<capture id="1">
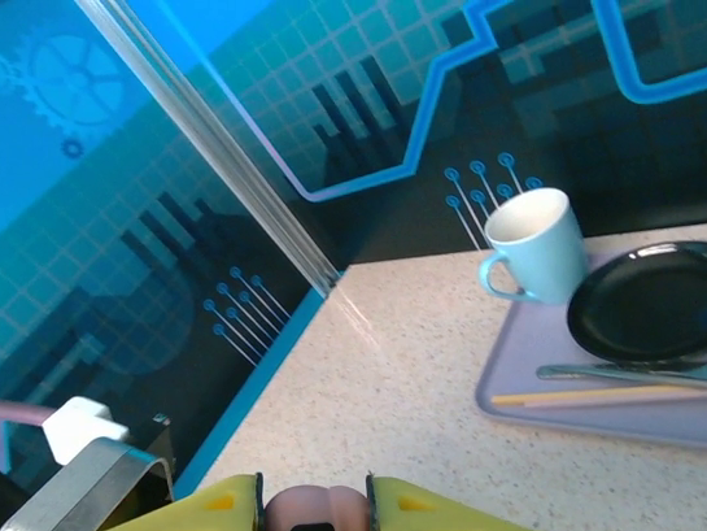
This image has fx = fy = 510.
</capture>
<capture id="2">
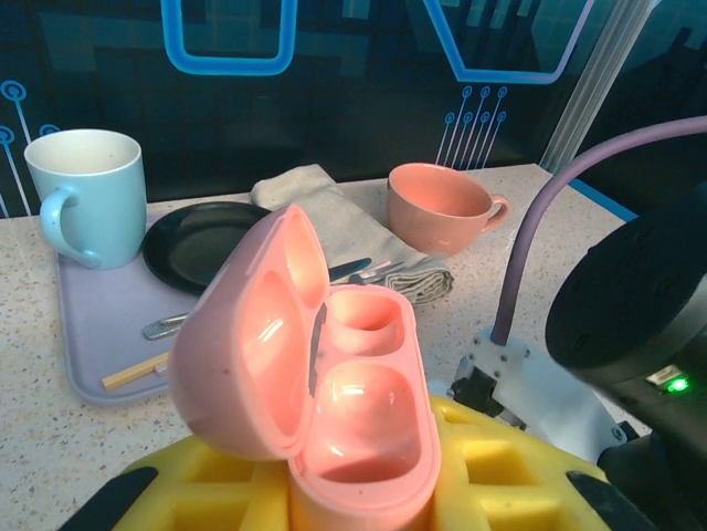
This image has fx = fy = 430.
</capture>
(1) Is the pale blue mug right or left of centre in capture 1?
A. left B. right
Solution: B
